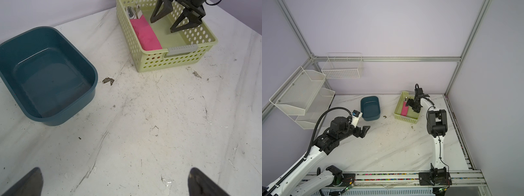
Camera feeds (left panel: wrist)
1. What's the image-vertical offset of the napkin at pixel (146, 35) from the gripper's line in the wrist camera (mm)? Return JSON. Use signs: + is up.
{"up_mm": 40}
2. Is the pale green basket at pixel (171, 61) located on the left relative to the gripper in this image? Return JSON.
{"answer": false}
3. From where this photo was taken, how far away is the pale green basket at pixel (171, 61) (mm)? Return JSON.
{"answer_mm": 388}
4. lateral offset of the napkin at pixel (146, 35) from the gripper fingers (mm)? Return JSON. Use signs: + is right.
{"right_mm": 99}
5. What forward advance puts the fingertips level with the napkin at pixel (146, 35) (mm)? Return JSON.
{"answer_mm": 416}
